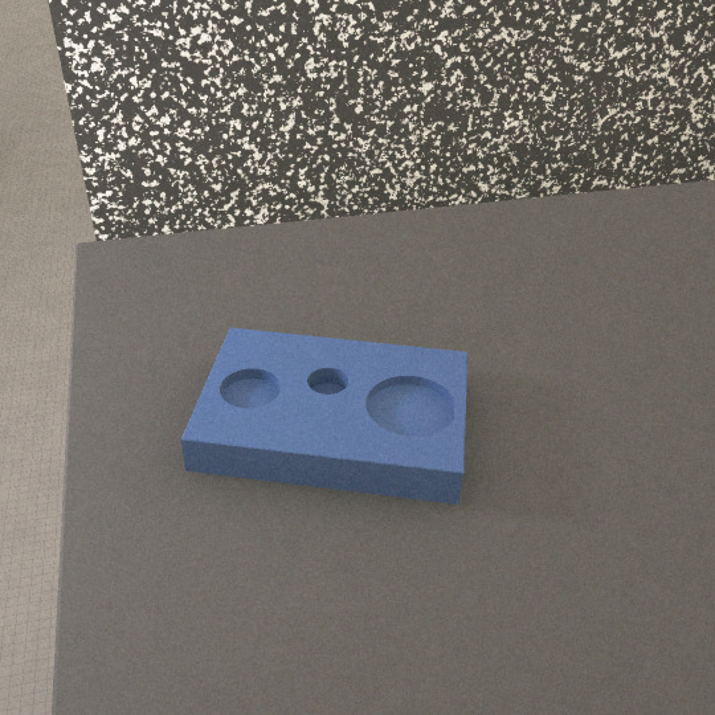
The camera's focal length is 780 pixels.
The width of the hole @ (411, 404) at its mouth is 52 millimeters.
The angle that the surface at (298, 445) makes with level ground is 1 degree.
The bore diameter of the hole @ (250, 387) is 35 millimeters.
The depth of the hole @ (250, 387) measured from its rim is 8 millimeters.
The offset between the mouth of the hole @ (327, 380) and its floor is 12 millimeters.
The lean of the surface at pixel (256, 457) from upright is 0 degrees.
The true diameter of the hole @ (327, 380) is 24 millimeters.
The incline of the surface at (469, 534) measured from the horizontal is 0 degrees.
